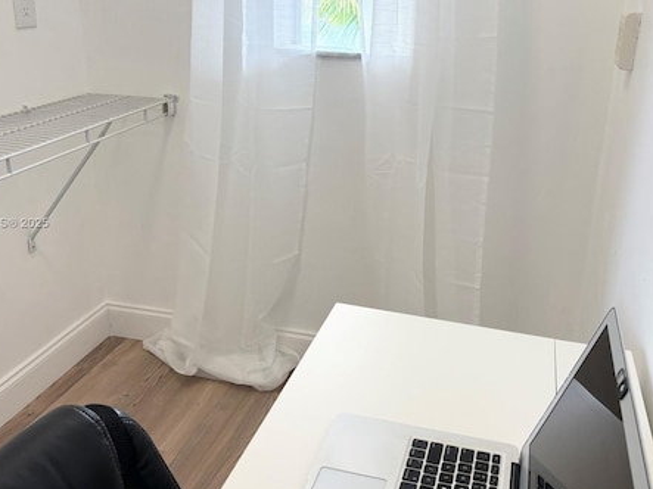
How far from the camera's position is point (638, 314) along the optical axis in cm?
107

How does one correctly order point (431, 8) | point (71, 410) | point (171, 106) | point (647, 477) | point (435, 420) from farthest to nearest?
point (171, 106) > point (431, 8) > point (435, 420) > point (71, 410) > point (647, 477)

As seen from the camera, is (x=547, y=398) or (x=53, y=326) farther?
(x=53, y=326)

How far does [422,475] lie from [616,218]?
88 cm

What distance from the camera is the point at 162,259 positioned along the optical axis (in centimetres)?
245

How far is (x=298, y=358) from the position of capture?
237cm

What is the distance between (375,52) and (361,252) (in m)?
0.66

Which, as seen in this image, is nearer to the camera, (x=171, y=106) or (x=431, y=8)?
(x=431, y=8)

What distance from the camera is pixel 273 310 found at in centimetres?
234

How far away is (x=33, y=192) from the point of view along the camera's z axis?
208 centimetres

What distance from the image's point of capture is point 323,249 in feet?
7.34

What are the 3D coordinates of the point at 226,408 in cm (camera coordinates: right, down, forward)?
(-33, 54, 221)

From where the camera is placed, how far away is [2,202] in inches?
77.1

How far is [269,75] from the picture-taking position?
1973mm

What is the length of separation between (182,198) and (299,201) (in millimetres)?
420

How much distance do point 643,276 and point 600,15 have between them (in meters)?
0.97

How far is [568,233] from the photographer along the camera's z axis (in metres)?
1.98

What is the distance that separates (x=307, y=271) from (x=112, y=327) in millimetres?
860

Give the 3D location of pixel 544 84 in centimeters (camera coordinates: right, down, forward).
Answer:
(61, -45, 187)

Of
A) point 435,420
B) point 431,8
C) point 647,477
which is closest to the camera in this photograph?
point 647,477

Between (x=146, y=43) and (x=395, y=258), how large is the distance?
106cm

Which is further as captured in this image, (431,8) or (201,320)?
(201,320)

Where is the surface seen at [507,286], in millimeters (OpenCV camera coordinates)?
(567, 131, 2098)
